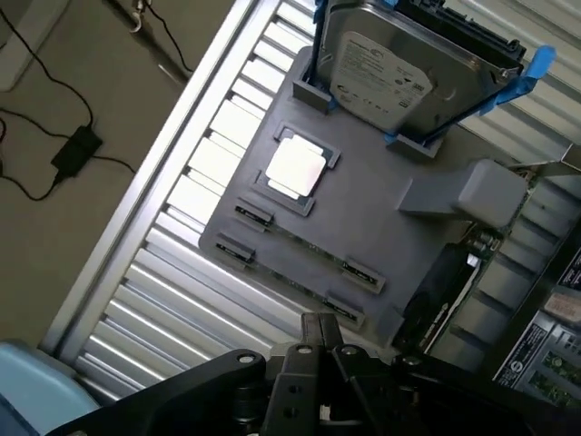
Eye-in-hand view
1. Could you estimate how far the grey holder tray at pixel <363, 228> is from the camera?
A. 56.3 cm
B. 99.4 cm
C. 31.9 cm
C
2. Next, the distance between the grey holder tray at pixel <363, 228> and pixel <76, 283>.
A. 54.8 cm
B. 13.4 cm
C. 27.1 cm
C
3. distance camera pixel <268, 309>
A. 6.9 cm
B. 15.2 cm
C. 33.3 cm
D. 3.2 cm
C
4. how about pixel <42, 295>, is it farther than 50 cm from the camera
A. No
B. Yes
B
